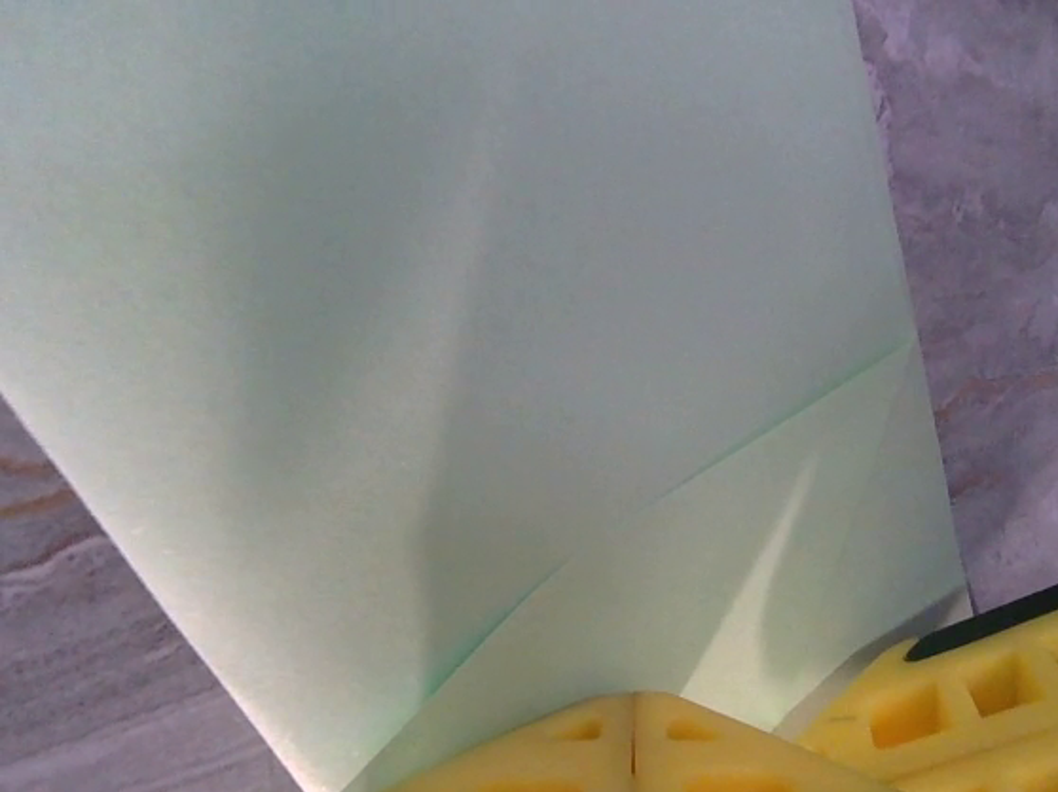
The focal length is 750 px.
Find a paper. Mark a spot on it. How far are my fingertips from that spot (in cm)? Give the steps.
Where the fingertips would meet: at (626, 735), depth ≈ 9.3 cm
Paper: at (393, 292), depth ≈ 7.0 cm
Ahead = object depth - fingertip depth = 7.0 - 9.3 = -2.3 cm
Right of the fingertips ≈ -2.2 cm
Down from the fingertips ≈ -5.0 cm
Distance = sqrt(ahead^2 + right^2 + down^2) = sqrt((-2.3)^2 + (-2.2)^2 + (-5.0)^2) = 5.9 cm
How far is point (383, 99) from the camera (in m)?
0.067
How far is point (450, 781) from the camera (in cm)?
6.9
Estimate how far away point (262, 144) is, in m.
0.062
